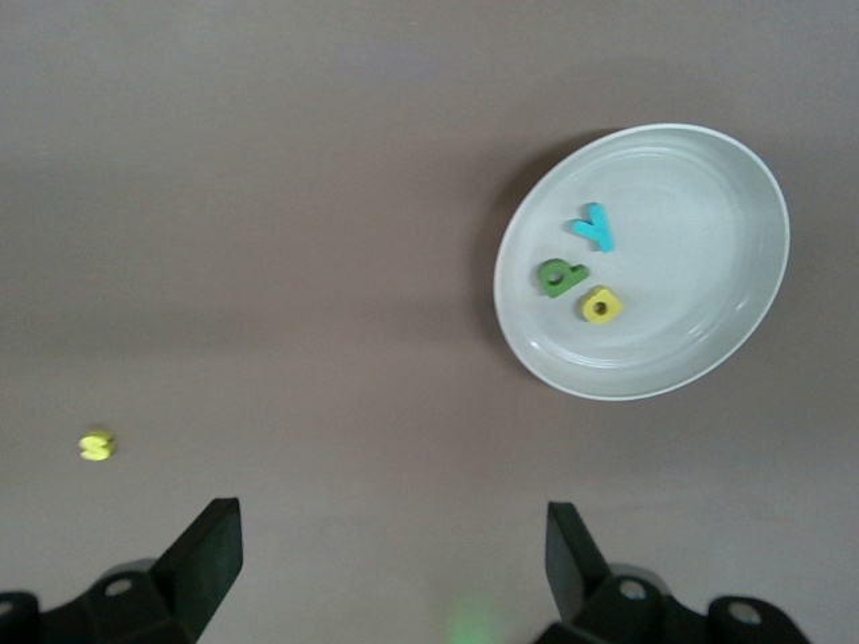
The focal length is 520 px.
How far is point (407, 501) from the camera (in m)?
0.47
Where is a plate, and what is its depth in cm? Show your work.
Pixel: (690, 200)
Edges: (532, 371), (752, 151)
Apparent span = √((752 - 532)² + (371 - 151)²) = 311 px
Real span ≈ 19.9 cm
Depth = focal length · real span / apparent span = 520 · 19.9 / 311 = 33.3 cm
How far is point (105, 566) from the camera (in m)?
0.49
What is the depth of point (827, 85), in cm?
32.4
